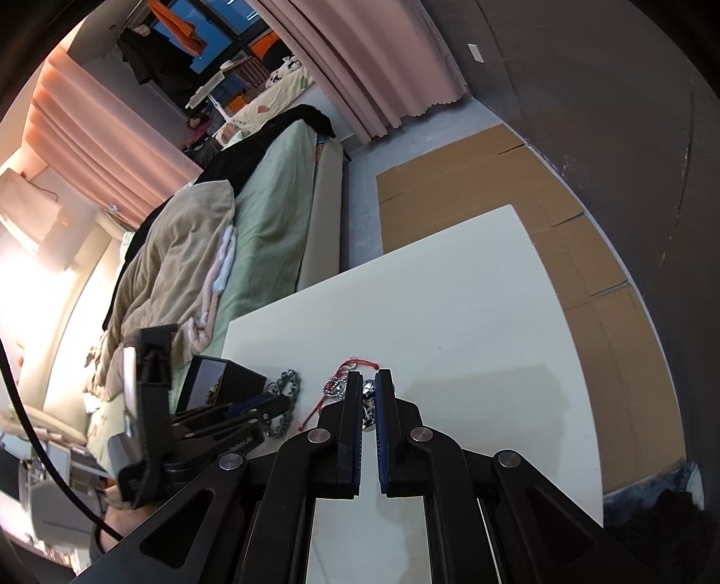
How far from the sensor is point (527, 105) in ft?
2.255

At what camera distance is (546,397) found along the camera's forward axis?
153 millimetres

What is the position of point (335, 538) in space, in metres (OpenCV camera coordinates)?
(-0.022, 0.208, 0.173)

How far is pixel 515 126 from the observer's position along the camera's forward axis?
922 millimetres

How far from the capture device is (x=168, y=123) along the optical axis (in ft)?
5.776

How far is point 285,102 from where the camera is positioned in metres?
1.364

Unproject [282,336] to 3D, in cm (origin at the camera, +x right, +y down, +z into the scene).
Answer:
(-9.8, 5.6, 34.8)

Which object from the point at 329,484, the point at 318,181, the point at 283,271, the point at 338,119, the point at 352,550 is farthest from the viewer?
the point at 338,119

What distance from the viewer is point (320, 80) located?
1.160 m

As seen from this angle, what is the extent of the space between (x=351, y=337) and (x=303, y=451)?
212 millimetres

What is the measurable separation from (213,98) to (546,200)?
1.926 meters

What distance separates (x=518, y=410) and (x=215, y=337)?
0.480 meters

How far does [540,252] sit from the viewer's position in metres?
0.661

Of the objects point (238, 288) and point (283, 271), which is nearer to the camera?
point (238, 288)

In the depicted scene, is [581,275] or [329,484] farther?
[581,275]

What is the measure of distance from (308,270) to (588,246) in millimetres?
769

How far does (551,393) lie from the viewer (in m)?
0.152

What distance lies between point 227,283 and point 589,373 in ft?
2.635

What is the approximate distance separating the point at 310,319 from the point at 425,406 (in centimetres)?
17.8

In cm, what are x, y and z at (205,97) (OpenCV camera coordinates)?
(-101.8, -129.7, 134.0)

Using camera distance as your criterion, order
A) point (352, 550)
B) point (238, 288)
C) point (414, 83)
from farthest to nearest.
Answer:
point (414, 83)
point (238, 288)
point (352, 550)

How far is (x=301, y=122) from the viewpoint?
1.098 meters

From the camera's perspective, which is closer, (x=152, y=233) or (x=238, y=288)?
(x=238, y=288)
